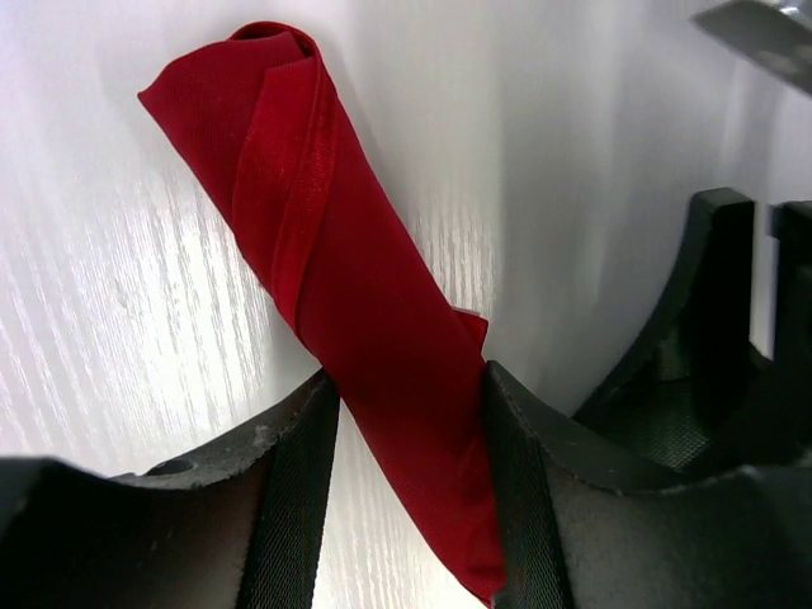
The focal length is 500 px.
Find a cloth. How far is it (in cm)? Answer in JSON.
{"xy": [246, 107], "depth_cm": 11.4}
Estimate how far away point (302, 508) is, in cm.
10.0
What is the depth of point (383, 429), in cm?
14.3
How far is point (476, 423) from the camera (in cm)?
14.6
